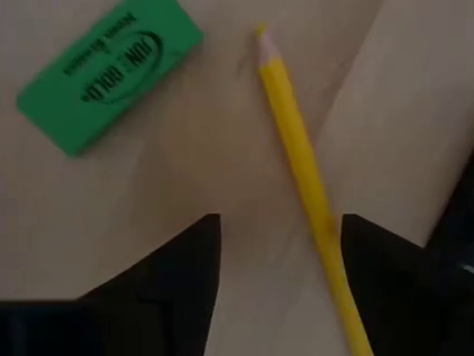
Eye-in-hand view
- Forward distance along the approach axis, fingertips to the long yellow pencil (m)?
= 0.014
- To aim the TCP right at the long yellow pencil, is that up or down in the image?
= up
- Is the green eraser on the left or right of the gripper as seen in the photo?
= left
- Tell me how far into the scene the green eraser sits, measured from the camera. Use m.
= 0.096
